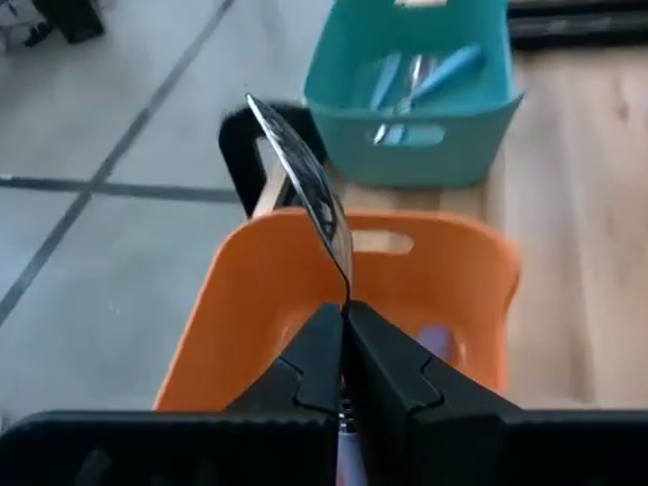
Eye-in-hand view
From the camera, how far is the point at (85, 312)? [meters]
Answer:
1.389 m
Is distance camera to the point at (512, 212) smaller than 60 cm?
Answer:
yes
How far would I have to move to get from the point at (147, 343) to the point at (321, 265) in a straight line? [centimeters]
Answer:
118.5 cm
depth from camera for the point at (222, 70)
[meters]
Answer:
2.270 m
